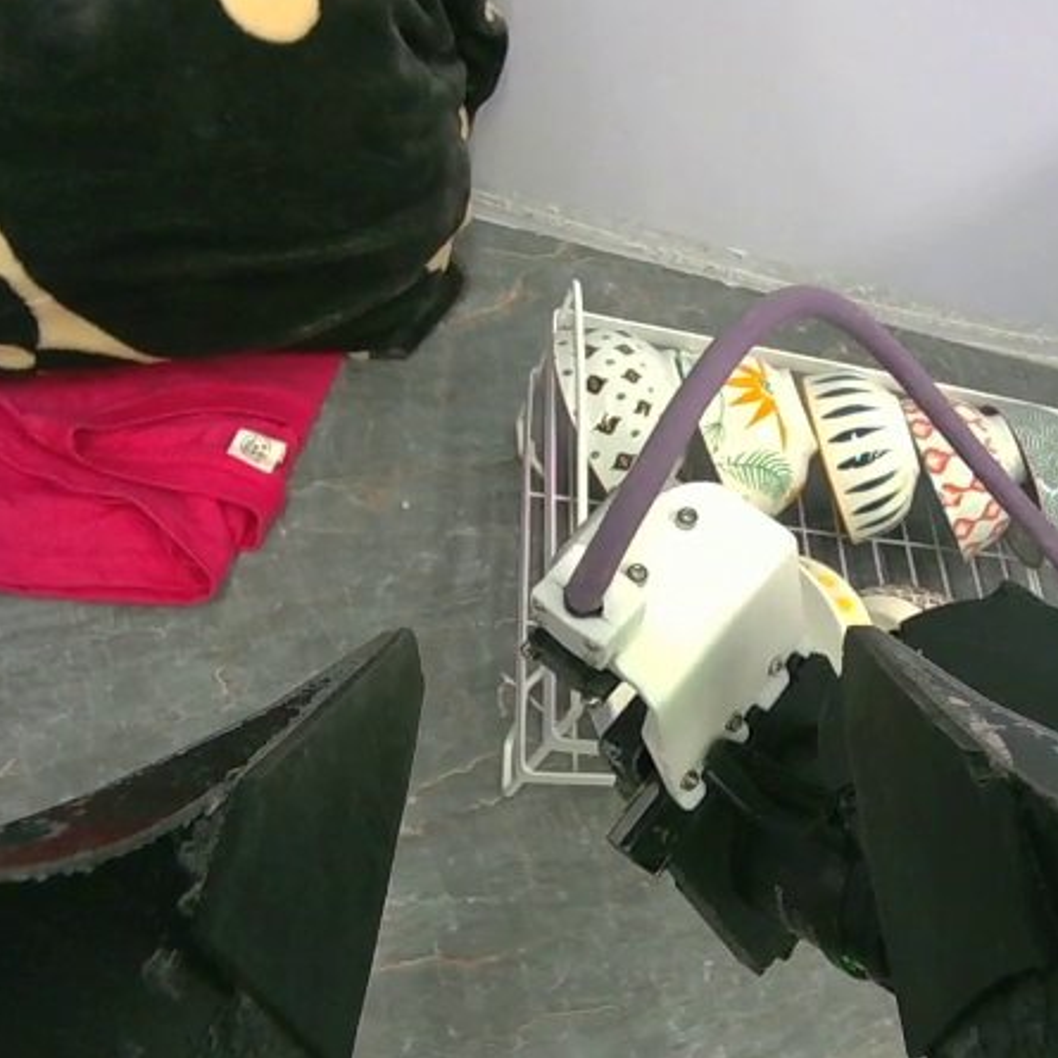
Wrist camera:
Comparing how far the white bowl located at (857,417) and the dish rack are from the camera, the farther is the white bowl.
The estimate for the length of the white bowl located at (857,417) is 9.9 centimetres.
